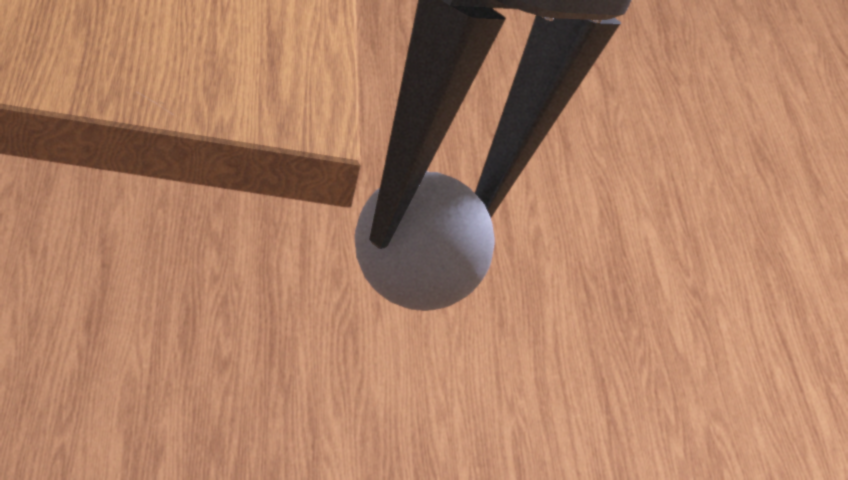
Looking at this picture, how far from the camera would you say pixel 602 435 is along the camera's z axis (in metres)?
2.208

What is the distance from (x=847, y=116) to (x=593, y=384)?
91.6cm

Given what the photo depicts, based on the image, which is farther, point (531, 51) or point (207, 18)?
point (207, 18)

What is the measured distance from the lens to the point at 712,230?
2642 mm

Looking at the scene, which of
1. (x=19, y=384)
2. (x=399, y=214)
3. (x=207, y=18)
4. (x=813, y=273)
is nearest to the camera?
(x=399, y=214)

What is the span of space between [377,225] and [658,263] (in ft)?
5.793

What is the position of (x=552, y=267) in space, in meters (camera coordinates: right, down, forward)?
(0.155, 0.033, 2.483)

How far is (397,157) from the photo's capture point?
0.789 m

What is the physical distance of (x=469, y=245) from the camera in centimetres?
81.4

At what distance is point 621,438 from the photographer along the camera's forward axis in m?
2.210

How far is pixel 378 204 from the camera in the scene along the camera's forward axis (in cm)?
80.2

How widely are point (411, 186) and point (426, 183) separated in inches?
1.01

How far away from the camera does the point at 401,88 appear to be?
78.0 cm

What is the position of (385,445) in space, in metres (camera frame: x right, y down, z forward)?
(-0.040, 0.211, 2.114)

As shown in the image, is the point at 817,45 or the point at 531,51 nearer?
the point at 531,51

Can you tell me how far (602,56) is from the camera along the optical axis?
3.022 meters

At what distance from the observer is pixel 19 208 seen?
2353 millimetres

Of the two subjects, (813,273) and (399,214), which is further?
(813,273)

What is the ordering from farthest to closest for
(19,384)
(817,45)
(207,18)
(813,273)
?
1. (817,45)
2. (813,273)
3. (19,384)
4. (207,18)

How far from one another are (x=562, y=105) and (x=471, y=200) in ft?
0.188

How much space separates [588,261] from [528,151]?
167.6 cm

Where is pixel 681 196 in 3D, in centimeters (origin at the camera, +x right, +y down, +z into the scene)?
(33.8, -5.7, 270.4)
